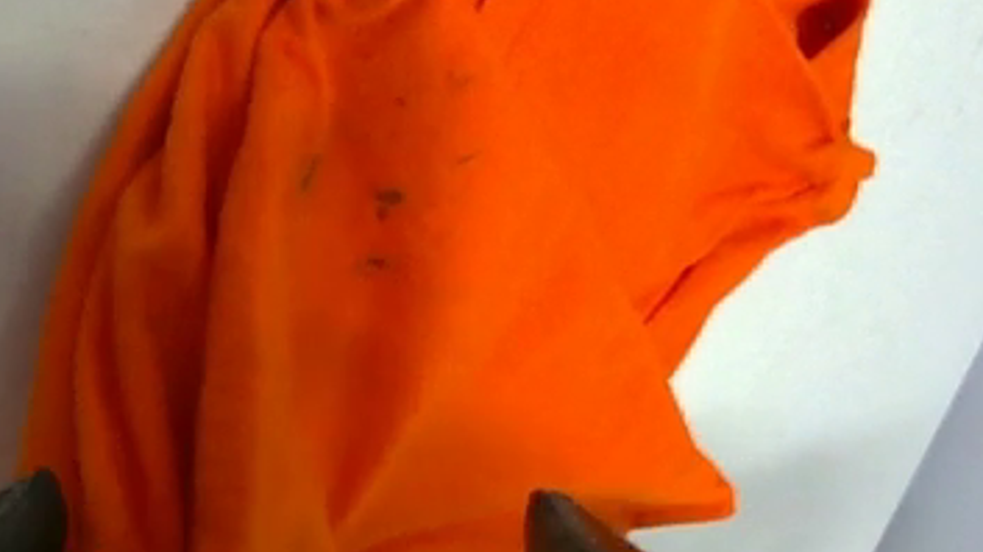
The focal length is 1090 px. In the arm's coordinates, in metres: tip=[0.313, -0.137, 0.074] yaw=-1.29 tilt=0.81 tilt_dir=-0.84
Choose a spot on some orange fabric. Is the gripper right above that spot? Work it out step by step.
Orange fabric: pixel (510, 85)
Spot straight below the gripper: (74, 353)
Offset right in the image ≈ 0.098 m
Offset up in the image ≈ 0.029 m
Image right, in the arm's axes = (cos(yaw), sin(yaw)) = (cos(-1.29), sin(-1.29)) = (0.277, -0.961)
Image up, in the arm's axes = (-sin(yaw), cos(yaw)) = (0.961, 0.277)
Move = offset right * image right + offset up * image up = 0.098 * (0.277, -0.961) + 0.029 * (0.961, 0.277) = (0.055, -0.086) m
New position = tip + move = (0.313, -0.137) + (0.055, -0.086) = (0.368, -0.223) m
Length of the move = sqrt(0.055^2 + (-0.086)^2) = 0.102 m
Lined up (within 0.02 m)? 0.102 >= 0.02, so no
